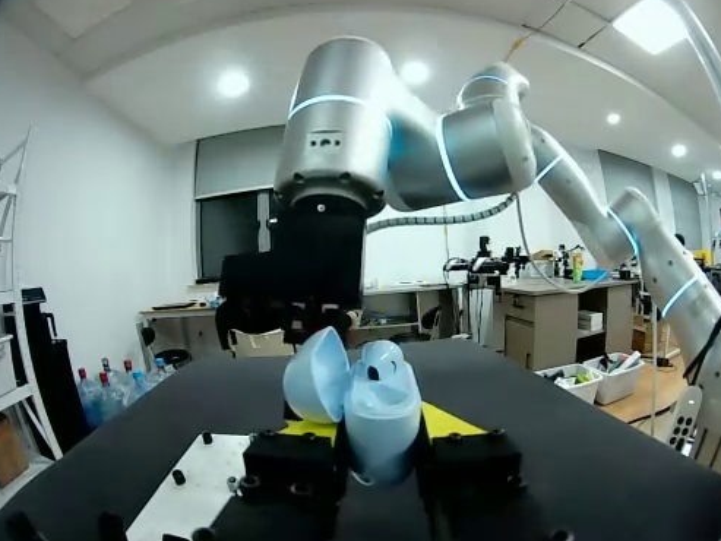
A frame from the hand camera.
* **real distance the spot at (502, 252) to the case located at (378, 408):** 10.4 ft
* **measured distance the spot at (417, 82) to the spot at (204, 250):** 8.8 ft
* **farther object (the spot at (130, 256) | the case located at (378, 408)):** the spot at (130, 256)
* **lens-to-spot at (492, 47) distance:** 5.4 ft
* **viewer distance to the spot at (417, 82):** 7.4 ft
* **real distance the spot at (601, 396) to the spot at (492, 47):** 7.9 ft
